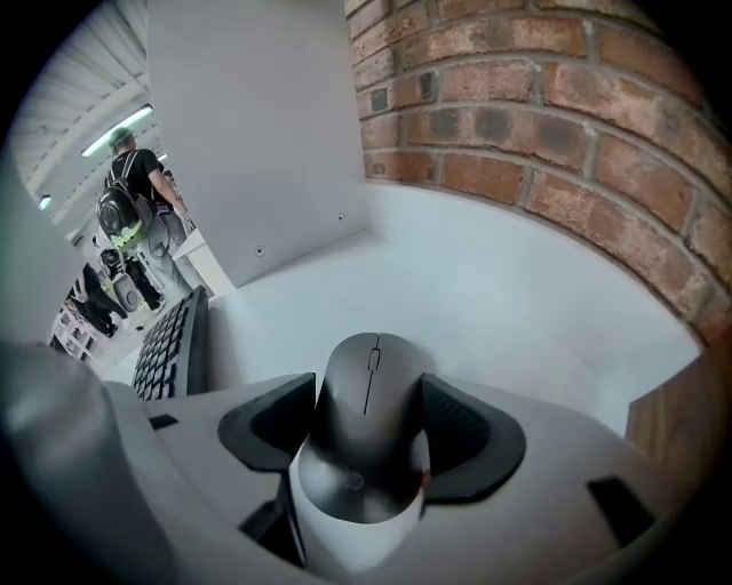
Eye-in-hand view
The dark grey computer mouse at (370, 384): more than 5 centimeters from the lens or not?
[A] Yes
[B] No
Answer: A
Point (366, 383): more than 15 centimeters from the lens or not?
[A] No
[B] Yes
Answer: A
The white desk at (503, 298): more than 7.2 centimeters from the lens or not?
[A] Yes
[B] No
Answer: A
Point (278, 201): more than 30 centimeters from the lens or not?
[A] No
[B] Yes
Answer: A
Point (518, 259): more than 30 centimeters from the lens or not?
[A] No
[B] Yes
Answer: A
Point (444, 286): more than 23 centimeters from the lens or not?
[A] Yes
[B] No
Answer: B
